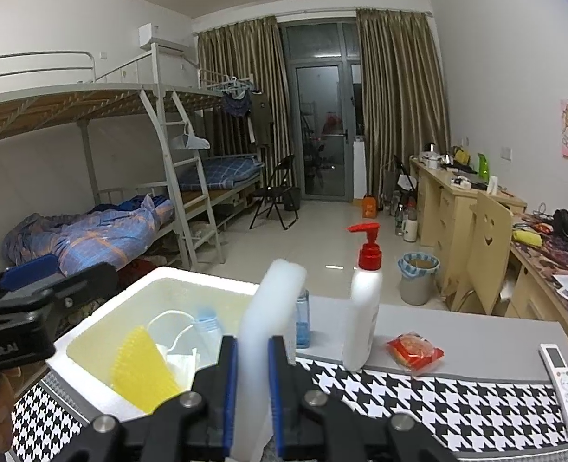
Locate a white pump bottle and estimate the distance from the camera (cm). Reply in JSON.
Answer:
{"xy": [364, 308], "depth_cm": 31.1}

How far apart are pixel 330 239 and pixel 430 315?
226.8 centimetres

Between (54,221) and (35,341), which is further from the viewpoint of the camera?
(54,221)

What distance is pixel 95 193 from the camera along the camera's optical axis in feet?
7.343

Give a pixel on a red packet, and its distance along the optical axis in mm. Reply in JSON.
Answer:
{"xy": [415, 349], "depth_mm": 347}

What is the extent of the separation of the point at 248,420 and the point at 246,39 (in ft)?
14.065

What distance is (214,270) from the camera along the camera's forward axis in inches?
87.34

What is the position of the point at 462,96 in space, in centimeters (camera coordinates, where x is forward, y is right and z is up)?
(238.8, 195.0, 151.8)

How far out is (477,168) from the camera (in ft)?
7.267

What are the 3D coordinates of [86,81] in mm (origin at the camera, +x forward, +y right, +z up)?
(1954, -1794, 1523)

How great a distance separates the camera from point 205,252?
8.363ft

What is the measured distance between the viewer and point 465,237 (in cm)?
151.4

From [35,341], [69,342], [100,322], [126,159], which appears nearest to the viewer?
[35,341]

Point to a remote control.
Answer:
(564, 382)

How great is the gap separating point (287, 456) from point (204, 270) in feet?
7.446

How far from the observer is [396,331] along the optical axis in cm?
41.6

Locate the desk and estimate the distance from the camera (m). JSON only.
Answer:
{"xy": [461, 326], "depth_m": 0.409}

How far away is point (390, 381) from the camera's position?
0.324 metres

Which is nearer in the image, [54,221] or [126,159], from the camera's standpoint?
[54,221]

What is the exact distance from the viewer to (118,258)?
50.17 inches

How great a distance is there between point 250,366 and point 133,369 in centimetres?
14.3

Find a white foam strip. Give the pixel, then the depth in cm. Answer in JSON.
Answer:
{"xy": [262, 326], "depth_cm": 12.1}

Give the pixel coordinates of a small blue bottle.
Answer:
(302, 322)
